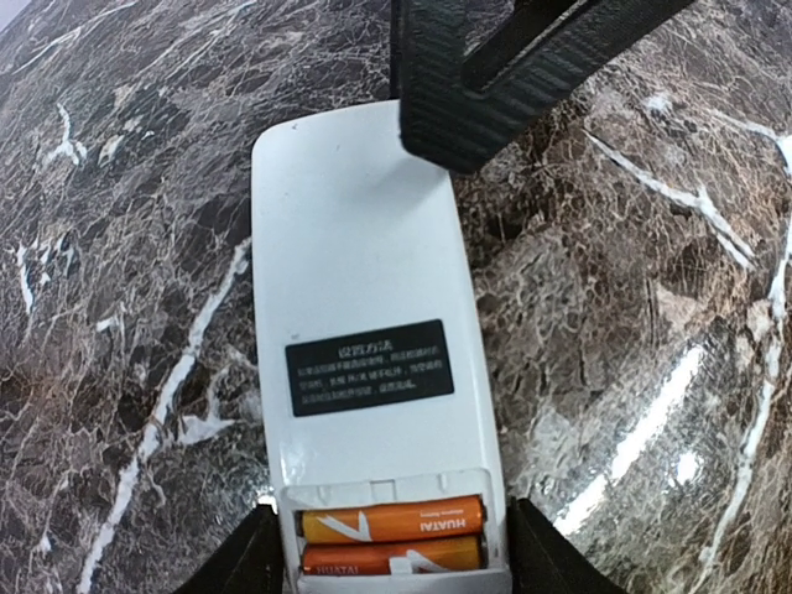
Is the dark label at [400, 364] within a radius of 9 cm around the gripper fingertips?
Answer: yes
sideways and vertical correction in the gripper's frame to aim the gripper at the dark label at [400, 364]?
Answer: right by 0.1 cm, up by 3.6 cm
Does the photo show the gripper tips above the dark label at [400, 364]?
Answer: no
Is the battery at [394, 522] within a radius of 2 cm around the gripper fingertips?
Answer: yes
